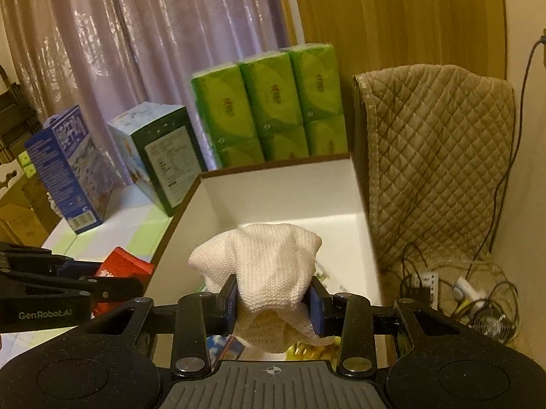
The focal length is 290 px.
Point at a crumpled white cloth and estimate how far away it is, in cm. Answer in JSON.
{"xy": [264, 267], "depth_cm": 13.1}
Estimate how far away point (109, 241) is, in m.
0.572
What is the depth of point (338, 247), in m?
0.428
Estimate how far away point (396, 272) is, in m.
0.726
